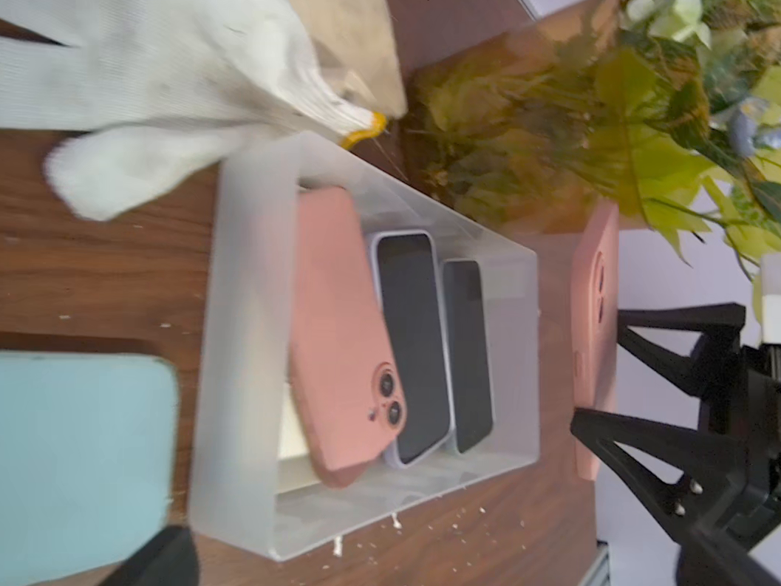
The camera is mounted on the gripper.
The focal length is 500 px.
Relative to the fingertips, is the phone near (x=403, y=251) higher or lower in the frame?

Higher.

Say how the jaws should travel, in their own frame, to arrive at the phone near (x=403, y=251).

Left by 0.8 inches, down by 3.2 inches, forward by 10.1 inches.

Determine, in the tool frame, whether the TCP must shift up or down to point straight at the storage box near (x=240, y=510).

Down.

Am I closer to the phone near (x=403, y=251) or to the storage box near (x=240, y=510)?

The storage box.

